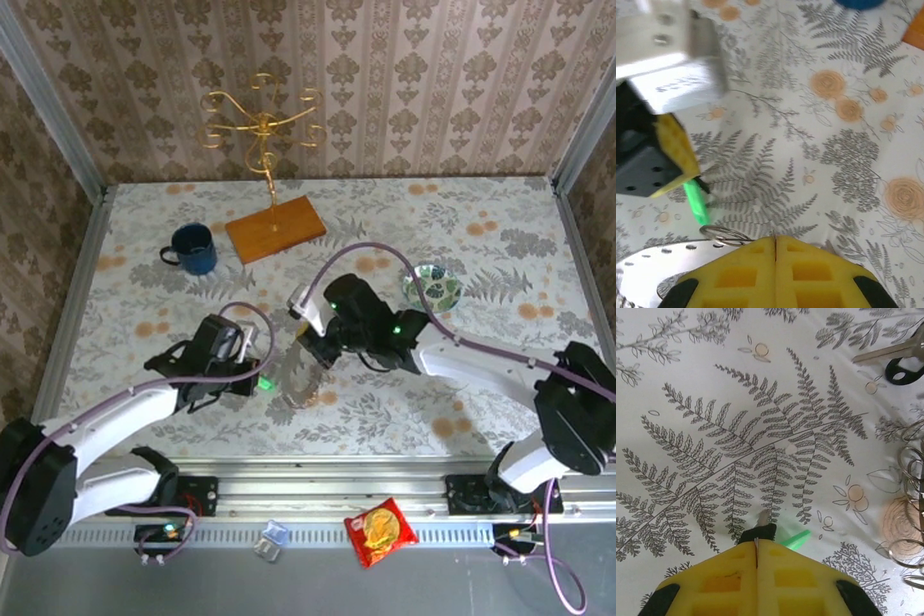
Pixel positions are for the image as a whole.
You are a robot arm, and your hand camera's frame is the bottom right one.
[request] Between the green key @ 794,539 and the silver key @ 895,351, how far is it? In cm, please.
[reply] approximately 13.7 centimeters
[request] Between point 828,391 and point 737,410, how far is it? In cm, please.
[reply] approximately 5.7 centimeters
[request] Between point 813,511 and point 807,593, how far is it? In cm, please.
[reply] approximately 8.6 centimeters
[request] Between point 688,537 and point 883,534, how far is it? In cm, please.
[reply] approximately 11.7 centimeters
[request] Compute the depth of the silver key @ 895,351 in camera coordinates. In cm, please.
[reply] approximately 16.7 centimeters
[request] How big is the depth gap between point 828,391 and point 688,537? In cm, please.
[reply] approximately 2.9 centimeters
